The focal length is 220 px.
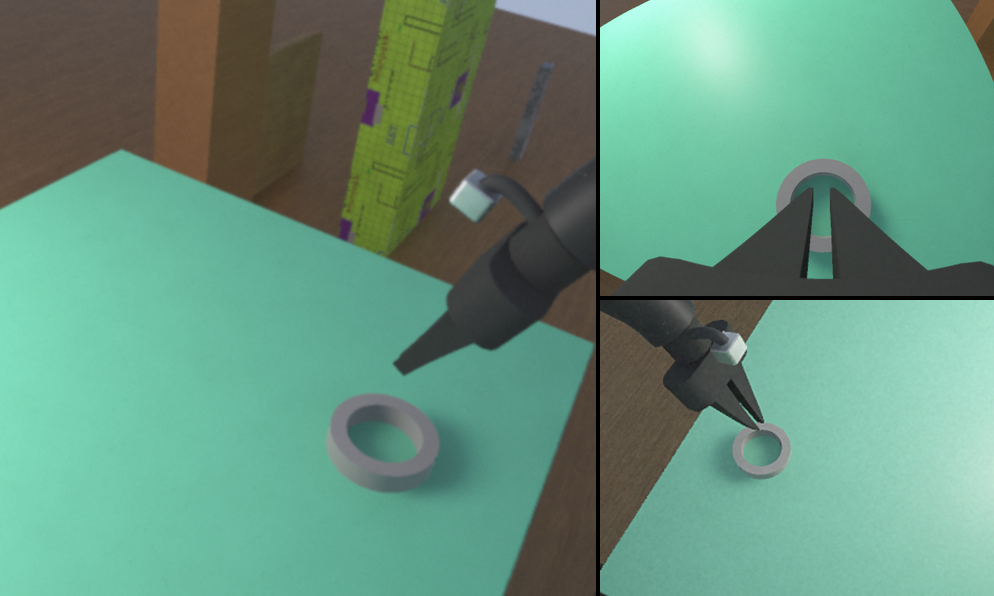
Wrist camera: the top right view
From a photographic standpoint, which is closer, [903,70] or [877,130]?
[877,130]

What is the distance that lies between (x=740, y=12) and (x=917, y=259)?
0.524 metres

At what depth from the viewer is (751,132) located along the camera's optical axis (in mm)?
309

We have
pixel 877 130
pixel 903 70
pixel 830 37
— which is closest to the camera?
pixel 877 130

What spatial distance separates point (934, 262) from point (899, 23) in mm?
397

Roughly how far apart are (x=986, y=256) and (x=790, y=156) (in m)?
0.318

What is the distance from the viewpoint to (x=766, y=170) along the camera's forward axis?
29.0cm

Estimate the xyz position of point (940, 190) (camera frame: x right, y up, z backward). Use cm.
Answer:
(18.8, -5.8, -24.8)

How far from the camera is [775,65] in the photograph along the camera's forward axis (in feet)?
1.108

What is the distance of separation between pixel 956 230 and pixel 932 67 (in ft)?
0.833

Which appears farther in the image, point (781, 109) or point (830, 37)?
point (830, 37)

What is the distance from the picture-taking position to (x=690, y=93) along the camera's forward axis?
0.347m

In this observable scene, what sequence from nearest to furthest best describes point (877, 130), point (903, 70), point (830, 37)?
point (877, 130) → point (903, 70) → point (830, 37)

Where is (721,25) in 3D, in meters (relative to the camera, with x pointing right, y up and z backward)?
(-0.158, 0.246, -0.390)

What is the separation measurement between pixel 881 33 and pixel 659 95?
42.2 centimetres

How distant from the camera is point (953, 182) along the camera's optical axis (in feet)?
0.815

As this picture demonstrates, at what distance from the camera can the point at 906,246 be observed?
23.6 centimetres

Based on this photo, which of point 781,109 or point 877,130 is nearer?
point 877,130

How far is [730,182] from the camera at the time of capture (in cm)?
29.2

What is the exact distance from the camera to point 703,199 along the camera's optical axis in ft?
0.952

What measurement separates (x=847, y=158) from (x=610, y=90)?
55.4 centimetres

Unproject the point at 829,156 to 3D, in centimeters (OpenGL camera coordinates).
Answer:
(4.1, -1.1, -28.4)

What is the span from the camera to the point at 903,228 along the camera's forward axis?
244 mm
